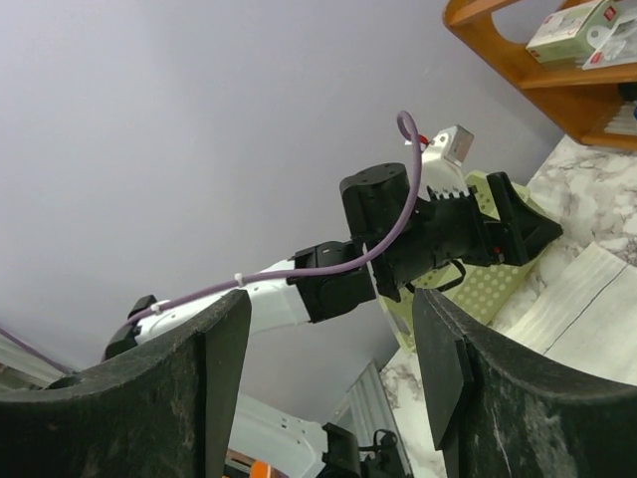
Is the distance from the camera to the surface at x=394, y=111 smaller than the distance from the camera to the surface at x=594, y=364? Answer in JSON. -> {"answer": false}
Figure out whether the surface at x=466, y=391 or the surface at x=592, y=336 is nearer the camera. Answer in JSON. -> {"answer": "surface at x=466, y=391"}
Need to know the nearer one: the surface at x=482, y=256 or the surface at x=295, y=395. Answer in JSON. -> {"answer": "surface at x=482, y=256"}
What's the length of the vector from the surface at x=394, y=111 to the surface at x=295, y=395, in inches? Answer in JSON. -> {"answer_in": 23.4}
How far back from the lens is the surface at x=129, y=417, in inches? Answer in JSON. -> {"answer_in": 2.6}
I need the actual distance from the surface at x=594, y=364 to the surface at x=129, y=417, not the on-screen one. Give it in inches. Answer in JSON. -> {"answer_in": 20.1}
